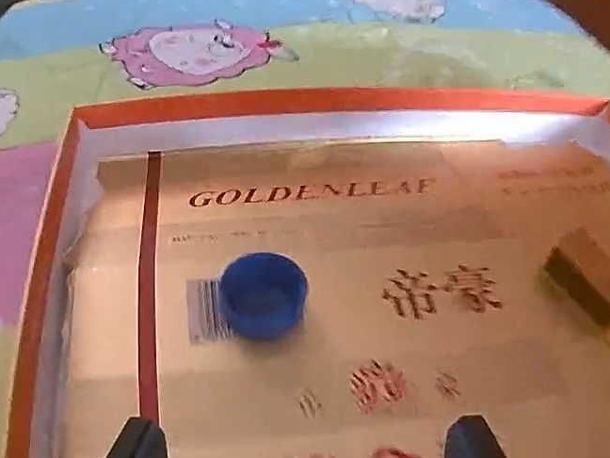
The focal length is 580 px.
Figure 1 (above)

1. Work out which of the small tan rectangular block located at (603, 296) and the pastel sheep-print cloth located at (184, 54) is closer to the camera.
The small tan rectangular block
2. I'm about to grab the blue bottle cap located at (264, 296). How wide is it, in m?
0.032m
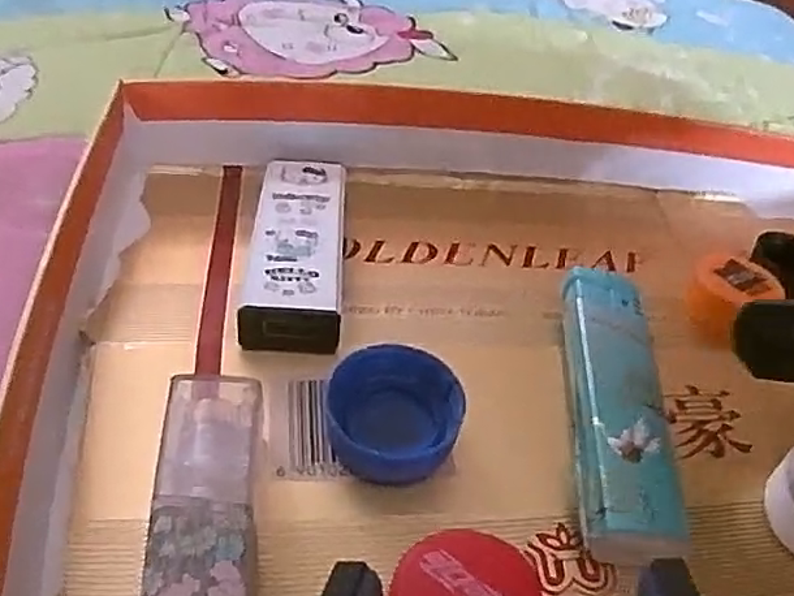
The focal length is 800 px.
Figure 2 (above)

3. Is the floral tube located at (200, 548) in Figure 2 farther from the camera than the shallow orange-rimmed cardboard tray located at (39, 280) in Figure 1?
Nope
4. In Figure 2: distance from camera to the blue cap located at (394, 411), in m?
0.175m
